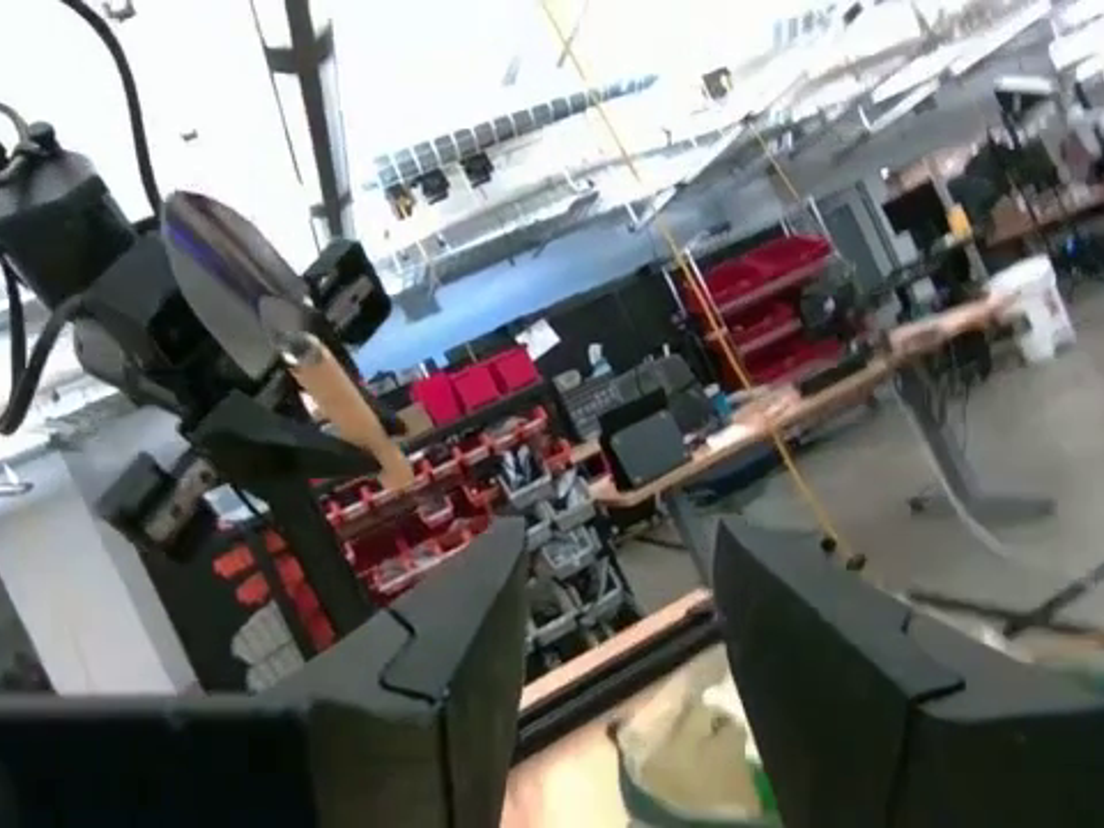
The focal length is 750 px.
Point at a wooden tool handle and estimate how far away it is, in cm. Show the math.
Position in the image: (316, 369)
Edge pixels: (303, 353), (405, 483)
Size in the image = sqrt((405 - 303)**2 + (483 - 353)**2) = 165 px
True size ~ 7.5 cm
Depth = focal length * true size / size in the image = 750 * 7.5 / 165 = 34.1 cm
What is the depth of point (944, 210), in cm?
507.4
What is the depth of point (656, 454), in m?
2.44
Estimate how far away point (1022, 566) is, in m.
2.46
